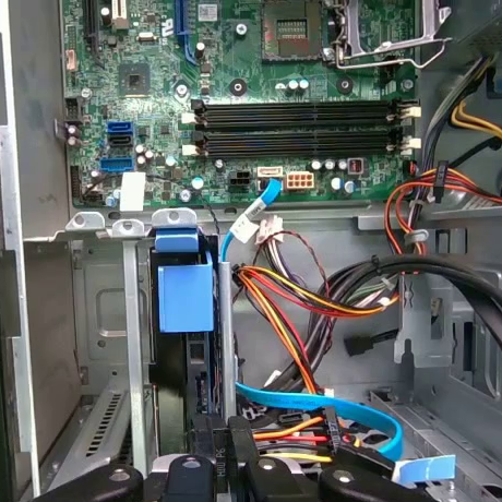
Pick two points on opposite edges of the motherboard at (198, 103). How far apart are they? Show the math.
Physical size: about 23.7 cm
Edge pixels: (66, 103), (414, 103)
Size in the image = 414 - 66 = 348 px
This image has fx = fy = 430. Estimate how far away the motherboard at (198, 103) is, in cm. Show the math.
Depth = focal length * physical size / size in the image = 430 * 23.7 / 348 = 29.3 cm
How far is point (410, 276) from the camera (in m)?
0.269
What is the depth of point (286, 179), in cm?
29.5
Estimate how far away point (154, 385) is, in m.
0.176
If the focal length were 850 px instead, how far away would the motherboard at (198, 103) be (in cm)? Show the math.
Depth = focal length * physical size / size in the image = 850 * 23.7 / 348 = 57.9 cm
